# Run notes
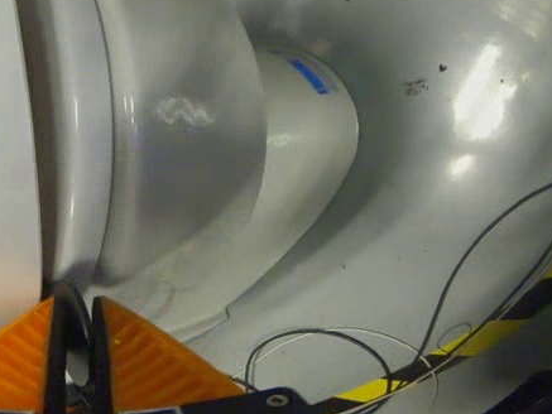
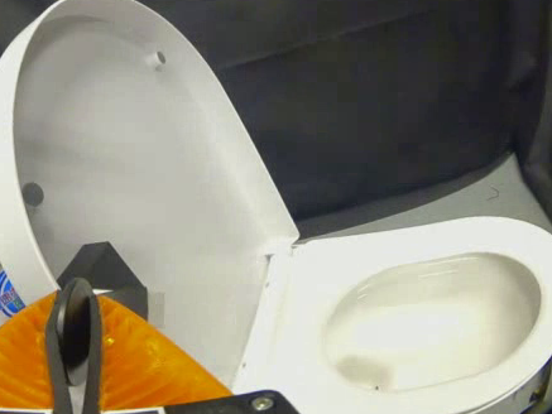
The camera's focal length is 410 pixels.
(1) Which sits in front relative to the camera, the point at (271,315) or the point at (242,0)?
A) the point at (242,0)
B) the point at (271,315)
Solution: B) the point at (271,315)
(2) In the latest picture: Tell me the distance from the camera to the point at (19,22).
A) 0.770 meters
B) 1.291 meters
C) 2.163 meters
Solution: A) 0.770 meters
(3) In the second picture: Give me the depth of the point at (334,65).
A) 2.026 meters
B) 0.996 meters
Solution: B) 0.996 meters
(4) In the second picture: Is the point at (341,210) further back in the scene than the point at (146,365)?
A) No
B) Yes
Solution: B) Yes
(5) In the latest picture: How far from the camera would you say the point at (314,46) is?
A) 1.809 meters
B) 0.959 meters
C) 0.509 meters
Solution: B) 0.959 meters
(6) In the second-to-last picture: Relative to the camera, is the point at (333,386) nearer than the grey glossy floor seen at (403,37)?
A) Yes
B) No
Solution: B) No
